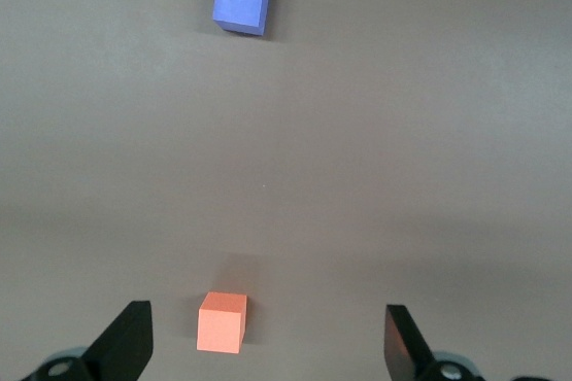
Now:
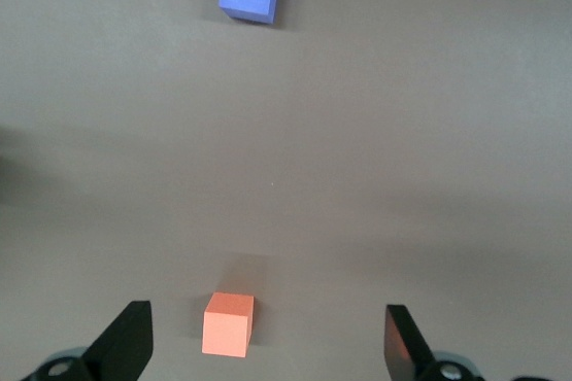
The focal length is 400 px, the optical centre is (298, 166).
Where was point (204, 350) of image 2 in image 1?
[199, 347]
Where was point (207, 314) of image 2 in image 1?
[202, 311]
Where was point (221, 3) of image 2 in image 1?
[214, 17]
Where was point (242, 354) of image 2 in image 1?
[236, 351]
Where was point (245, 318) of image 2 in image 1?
[239, 315]
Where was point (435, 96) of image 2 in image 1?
[416, 101]
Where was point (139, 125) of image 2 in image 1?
[137, 131]
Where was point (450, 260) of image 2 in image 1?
[435, 257]
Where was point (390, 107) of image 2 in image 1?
[373, 112]
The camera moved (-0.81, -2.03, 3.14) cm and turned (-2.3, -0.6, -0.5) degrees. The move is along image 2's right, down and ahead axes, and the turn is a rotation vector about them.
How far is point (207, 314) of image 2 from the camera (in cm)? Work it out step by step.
In image 1: (202, 311)
Lens distortion: small
Corrected for the turn = (202, 311) rotated by (2.3, 0.6, 0.5) degrees = (207, 292)
Disparity in y = 292 − 314 = -22 px
Pixels from centre = 292 − 166 = 126 px
Depth = (focal length × move down − pixels from centre × move ahead) ÷ disparity = (400 × (-2.03) − 126 × 3.14) ÷ (-22) = (-812 − 395.64) ÷ (-22) = -1207.64 ÷ (-22) = 54.9 cm
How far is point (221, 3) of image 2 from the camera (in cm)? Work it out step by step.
In image 1: (214, 17)
Lens distortion: small
Corrected for the turn = (214, 17) rotated by (2.3, 0.6, 0.5) degrees = (218, -2)
Disparity in y = -2 − 3 = -5 px, too small to triangulate
Estimated depth ≈ 47.1 cm
